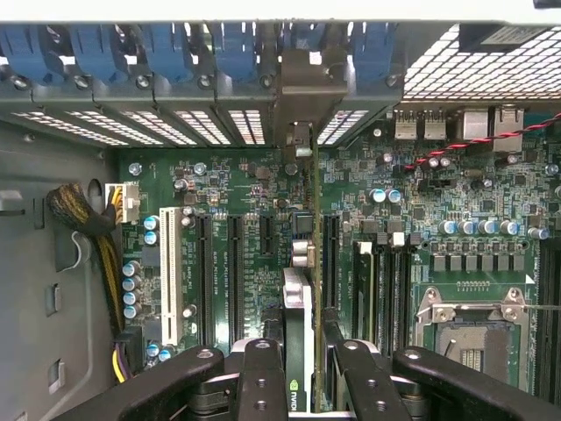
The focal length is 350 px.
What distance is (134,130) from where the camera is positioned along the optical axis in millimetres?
164

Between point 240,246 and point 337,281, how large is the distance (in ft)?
0.216

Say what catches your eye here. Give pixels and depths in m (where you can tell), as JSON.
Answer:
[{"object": "green motherboard", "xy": [219, 201], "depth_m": 0.222}, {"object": "gpu", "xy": [298, 302]}, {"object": "empty processor socket", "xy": [473, 337], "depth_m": 0.226}]

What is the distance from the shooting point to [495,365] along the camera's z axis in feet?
0.746

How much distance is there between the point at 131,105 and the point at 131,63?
15 mm

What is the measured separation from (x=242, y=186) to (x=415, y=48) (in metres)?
0.133

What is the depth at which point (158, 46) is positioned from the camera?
0.098 metres

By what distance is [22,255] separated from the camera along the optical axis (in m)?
0.146

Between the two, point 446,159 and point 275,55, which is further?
point 446,159

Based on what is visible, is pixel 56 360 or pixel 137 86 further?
pixel 56 360

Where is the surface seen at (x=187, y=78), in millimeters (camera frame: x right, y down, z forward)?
(-29, -43, 109)

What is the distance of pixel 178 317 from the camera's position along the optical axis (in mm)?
217

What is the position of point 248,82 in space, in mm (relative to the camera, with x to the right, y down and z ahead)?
(-10, -43, 113)

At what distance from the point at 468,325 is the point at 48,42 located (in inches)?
10.28

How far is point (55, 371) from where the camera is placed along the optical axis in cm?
16.8

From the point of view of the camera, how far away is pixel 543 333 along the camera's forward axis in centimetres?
22.4

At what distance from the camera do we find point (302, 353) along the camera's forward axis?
13.7cm
